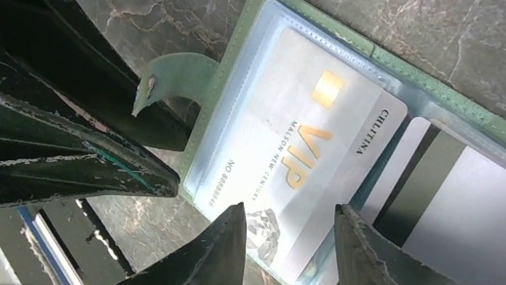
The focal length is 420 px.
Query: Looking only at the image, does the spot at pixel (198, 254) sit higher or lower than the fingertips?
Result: Lower.
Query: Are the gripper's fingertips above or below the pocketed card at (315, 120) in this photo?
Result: Below.
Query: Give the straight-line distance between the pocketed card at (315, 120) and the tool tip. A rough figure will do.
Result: Around 3 cm.
